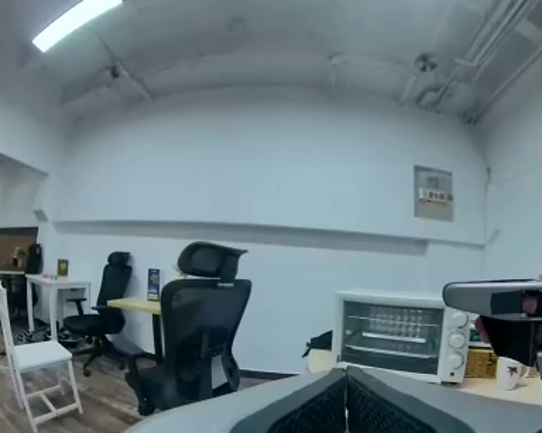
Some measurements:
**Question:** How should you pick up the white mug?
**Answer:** Grasp it by its handle or around its sides and keep it upright in case there is liquid inside.

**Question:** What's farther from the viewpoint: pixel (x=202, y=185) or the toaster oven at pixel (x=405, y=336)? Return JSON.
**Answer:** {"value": "pixel (x=202, y=185)"}

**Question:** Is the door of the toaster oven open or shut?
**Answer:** Shut

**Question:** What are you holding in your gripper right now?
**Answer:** The gripper isn't holding anything that can be seen.

